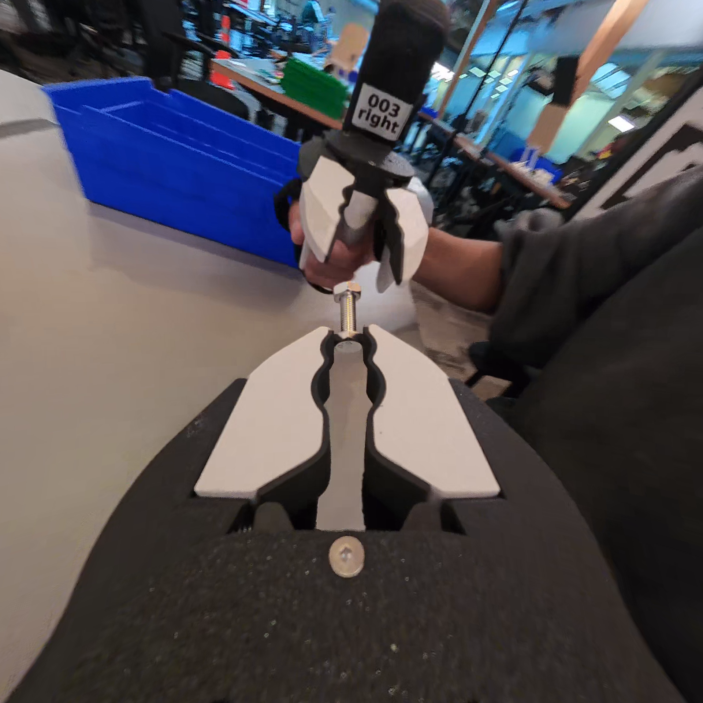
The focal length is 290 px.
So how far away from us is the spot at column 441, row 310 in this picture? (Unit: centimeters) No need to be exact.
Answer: 205 centimeters
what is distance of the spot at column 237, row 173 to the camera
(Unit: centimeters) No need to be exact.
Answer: 32 centimeters
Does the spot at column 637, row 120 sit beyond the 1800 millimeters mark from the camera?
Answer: yes
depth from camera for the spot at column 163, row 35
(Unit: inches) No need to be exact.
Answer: 58 inches
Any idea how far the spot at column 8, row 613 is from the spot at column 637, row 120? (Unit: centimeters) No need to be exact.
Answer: 617 centimeters
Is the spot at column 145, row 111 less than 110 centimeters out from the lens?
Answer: yes
